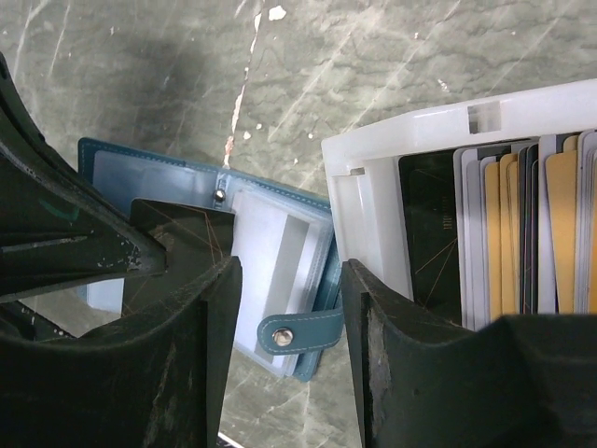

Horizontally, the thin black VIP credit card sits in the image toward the right.
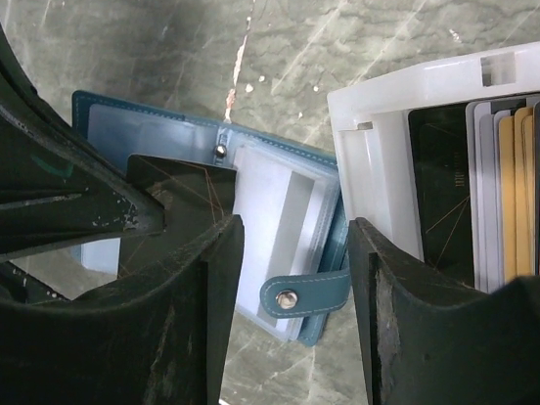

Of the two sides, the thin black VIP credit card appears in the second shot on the right.
